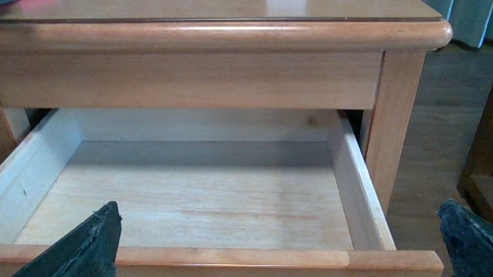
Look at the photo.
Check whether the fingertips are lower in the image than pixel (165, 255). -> no
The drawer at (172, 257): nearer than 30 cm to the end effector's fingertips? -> yes
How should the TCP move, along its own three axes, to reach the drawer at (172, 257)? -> left 5.1 cm, down 12.0 cm, forward 9.0 cm
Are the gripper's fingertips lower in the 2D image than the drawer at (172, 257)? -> no
